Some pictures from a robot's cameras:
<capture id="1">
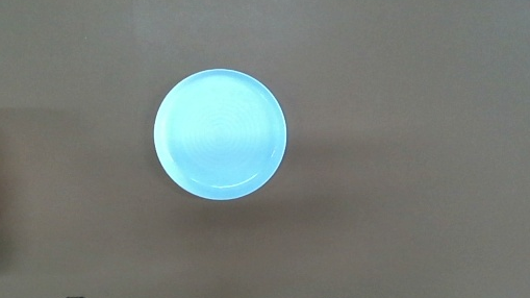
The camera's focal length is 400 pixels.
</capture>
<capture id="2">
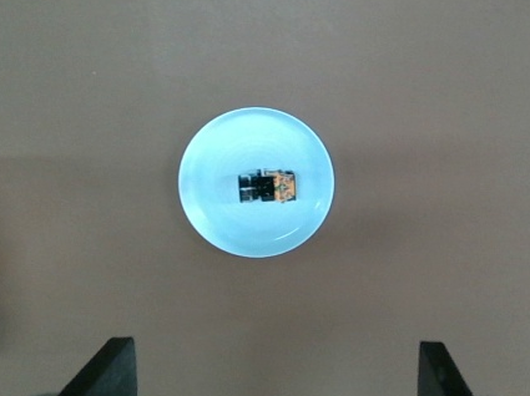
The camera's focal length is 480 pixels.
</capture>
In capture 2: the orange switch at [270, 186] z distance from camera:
57.6 cm
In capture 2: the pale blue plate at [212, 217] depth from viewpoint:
59.7 cm
